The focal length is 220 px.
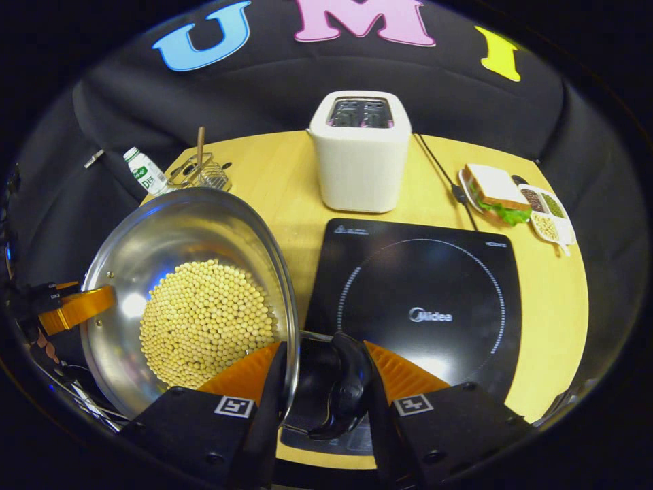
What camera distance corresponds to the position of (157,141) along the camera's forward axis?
53.7 centimetres

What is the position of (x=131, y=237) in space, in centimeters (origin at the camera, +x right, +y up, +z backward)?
(-21.3, 1.2, -17.0)

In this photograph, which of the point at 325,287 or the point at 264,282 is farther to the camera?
the point at 325,287

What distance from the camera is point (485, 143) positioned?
541mm

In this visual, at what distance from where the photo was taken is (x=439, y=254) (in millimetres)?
248

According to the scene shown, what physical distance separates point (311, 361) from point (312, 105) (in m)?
0.671

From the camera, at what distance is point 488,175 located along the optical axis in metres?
0.309

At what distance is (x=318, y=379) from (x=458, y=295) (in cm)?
18.1

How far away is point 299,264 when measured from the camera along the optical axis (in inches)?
12.89

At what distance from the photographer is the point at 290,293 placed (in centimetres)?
11.4

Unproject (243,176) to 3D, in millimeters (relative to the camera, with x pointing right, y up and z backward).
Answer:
(-194, 183, -467)

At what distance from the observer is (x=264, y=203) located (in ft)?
1.340

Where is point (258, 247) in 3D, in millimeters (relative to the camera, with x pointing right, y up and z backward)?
(-49, -2, -155)

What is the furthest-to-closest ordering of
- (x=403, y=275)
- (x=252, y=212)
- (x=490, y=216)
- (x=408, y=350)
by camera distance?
(x=490, y=216)
(x=403, y=275)
(x=408, y=350)
(x=252, y=212)

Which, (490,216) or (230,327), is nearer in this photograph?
(230,327)

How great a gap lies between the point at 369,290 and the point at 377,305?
22 millimetres

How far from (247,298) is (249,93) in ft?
2.076

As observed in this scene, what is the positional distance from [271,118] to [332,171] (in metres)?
0.469

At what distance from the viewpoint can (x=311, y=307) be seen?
24.3 centimetres

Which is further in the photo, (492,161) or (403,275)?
(492,161)

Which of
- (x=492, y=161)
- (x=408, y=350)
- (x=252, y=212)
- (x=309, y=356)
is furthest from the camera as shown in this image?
(x=492, y=161)

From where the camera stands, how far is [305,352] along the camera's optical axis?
0.170 meters

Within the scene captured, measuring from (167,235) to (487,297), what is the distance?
372 millimetres
